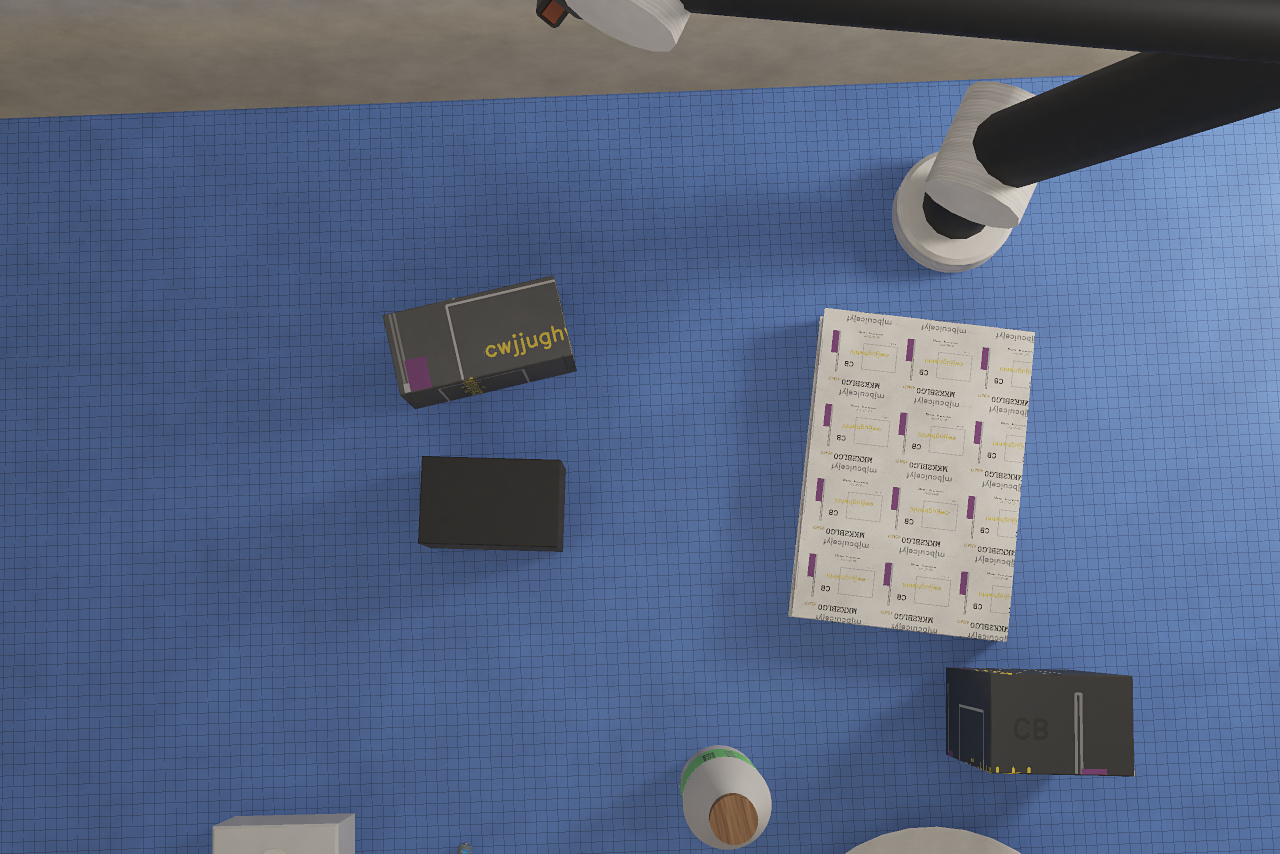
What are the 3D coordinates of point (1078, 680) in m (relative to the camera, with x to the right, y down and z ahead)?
(0.292, 0.169, 1.088)

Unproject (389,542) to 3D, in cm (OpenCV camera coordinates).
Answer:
(-19.4, 9.0, 126.8)

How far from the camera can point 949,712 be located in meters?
1.234

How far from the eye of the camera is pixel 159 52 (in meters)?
1.386

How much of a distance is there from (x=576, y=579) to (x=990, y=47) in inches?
24.06

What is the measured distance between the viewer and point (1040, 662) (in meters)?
1.253

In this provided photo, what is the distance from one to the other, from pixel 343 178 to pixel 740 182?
316 mm

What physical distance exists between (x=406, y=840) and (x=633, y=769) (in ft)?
0.591

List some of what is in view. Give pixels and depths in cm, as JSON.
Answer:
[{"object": "bottle", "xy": [724, 798], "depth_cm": 101.6}]

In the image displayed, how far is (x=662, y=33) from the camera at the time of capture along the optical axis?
89.8 cm

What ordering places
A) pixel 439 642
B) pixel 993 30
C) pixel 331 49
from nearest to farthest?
1. pixel 993 30
2. pixel 439 642
3. pixel 331 49

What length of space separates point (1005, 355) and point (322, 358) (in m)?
0.530

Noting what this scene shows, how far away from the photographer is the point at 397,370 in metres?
1.205

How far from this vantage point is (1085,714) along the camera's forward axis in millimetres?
1085

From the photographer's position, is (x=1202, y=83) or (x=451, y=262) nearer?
(x=1202, y=83)

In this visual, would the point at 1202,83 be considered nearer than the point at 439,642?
Yes

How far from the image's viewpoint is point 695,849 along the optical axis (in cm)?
123.8

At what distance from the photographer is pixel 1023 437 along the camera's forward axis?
4.067ft
